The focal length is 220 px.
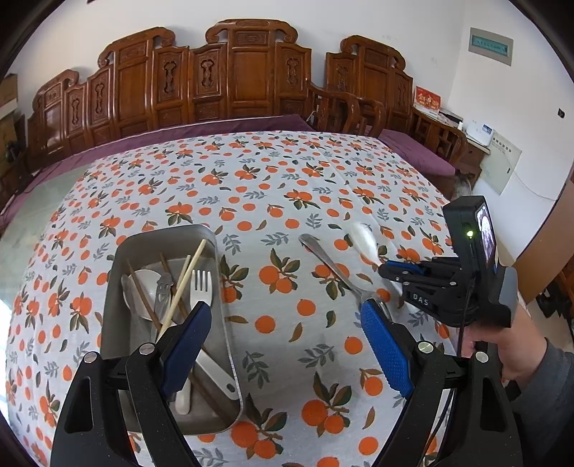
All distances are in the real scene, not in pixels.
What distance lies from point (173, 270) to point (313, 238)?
19.4 cm

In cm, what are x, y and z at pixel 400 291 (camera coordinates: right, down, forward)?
(15.0, 6.1, 25.9)

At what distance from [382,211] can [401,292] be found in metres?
0.182

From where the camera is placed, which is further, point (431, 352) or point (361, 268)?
point (361, 268)

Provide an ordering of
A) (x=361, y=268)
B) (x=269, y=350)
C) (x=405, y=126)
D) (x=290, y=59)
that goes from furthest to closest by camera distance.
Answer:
(x=405, y=126)
(x=290, y=59)
(x=361, y=268)
(x=269, y=350)

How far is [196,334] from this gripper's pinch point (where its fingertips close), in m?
0.057

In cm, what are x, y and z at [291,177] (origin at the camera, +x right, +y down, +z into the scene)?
(0.9, -13.4, 42.8)

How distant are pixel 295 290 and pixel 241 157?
1.162 feet

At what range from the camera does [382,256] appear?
11.92 inches

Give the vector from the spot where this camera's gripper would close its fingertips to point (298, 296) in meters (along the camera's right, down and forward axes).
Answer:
(0.014, 0.024, 0.118)

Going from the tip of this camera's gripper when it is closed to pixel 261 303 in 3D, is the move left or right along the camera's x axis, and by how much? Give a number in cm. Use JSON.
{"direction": "left", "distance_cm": 2.8}

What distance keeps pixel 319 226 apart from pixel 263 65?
1170 mm

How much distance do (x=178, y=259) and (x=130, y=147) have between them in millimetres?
962

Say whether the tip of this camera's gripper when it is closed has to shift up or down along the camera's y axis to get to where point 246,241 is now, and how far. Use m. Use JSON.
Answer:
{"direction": "up", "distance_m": 0.038}

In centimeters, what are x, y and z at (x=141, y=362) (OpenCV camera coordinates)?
(-5.5, 4.5, 6.2)

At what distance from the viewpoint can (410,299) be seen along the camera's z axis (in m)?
0.199

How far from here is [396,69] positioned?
104.3 cm

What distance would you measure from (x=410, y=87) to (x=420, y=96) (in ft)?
0.384

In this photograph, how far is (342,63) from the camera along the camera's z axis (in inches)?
39.66

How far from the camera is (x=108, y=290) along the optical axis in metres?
0.163

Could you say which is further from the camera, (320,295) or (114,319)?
(320,295)

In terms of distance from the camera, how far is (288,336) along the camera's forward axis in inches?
8.41

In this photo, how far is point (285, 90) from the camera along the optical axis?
41.45 inches

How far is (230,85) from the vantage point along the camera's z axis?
3.180ft

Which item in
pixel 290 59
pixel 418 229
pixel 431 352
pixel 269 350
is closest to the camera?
pixel 431 352

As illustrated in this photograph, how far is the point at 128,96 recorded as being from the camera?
0.811 meters

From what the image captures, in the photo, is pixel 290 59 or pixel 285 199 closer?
pixel 285 199
